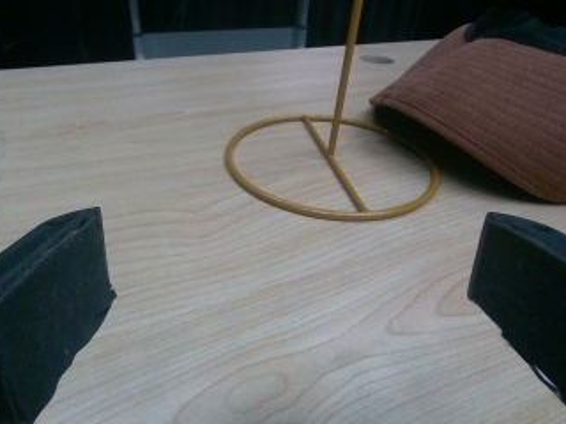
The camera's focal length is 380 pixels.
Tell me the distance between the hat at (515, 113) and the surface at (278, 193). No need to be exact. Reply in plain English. distance from the hat at (515, 113) to the surface at (278, 193) is roughly 7 inches
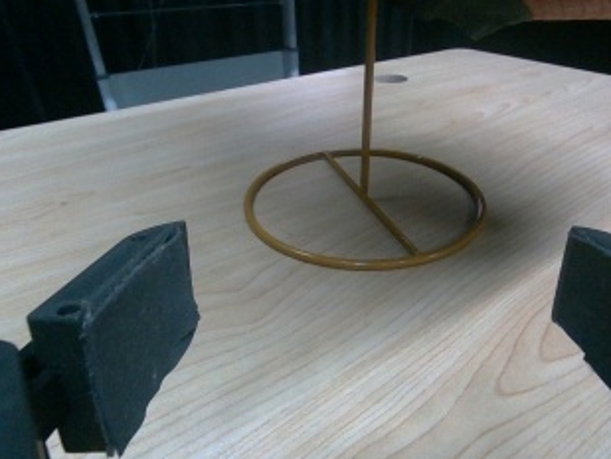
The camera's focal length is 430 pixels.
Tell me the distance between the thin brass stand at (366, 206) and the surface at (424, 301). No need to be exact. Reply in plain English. distance from the thin brass stand at (366, 206) to the surface at (424, 301) is roughly 4 inches
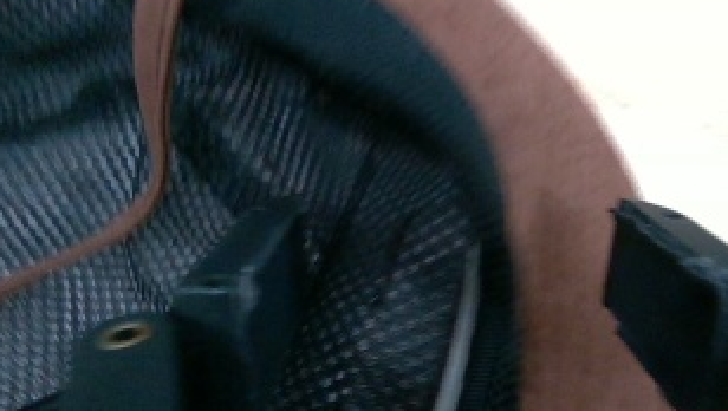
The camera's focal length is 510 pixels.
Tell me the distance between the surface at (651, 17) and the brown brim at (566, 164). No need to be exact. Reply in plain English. distance from the surface at (651, 17) to the brown brim at (566, 164) is roughly 5 inches
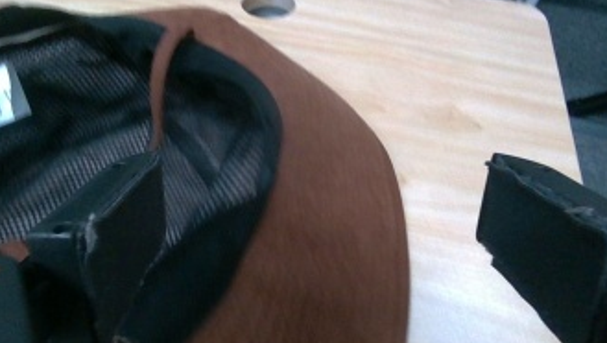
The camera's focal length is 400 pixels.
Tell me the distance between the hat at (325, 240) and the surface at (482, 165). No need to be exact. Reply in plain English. distance from the hat at (325, 240) to the surface at (482, 165) is roughly 5 inches
